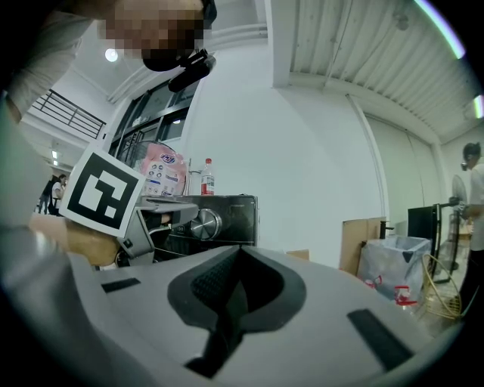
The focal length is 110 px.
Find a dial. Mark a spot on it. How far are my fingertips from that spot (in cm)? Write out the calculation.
Where the fingertips would meet: pixel (235, 245), depth ≈ 10.7 cm
Dial: pixel (206, 223), depth ≈ 21.8 cm
Forward = object depth − fingertip depth = 21.8 − 10.7 = 11.1 cm
Right of the fingertips ≈ -6.6 cm
Down from the fingertips ≈ 1.0 cm
Straight-line distance = √(forward² + right² + down²) = √(11.1² + (-6.6)² + 1.0²) = 13.0 cm
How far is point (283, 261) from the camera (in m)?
0.075
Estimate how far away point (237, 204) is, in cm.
23.6
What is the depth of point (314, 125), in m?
1.011
